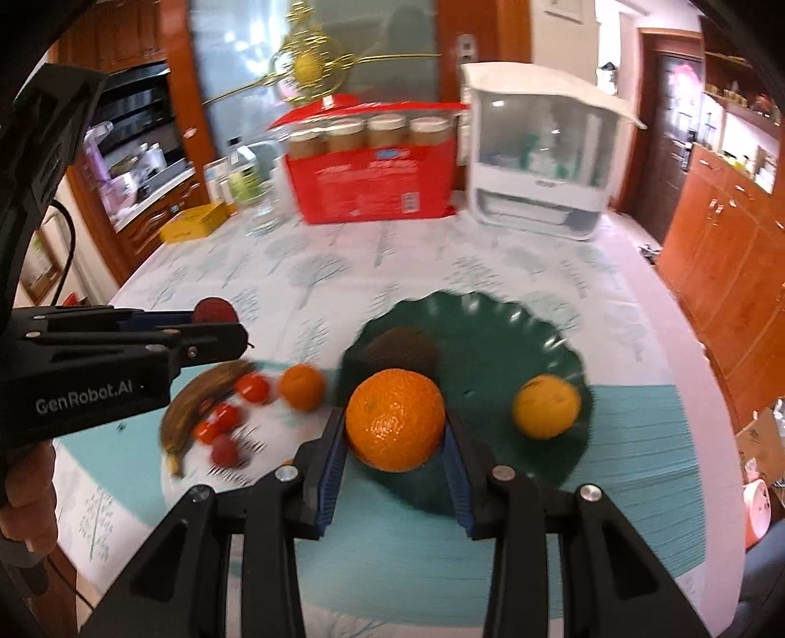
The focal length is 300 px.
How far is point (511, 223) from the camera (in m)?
0.481
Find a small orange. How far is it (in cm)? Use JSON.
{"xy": [303, 386], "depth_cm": 25.6}
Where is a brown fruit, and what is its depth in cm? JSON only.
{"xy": [403, 351], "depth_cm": 24.4}
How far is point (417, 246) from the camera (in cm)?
45.2
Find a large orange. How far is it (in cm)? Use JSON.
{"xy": [395, 420], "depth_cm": 9.6}
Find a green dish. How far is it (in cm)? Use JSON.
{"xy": [496, 334], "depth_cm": 30.9}
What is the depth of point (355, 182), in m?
0.452
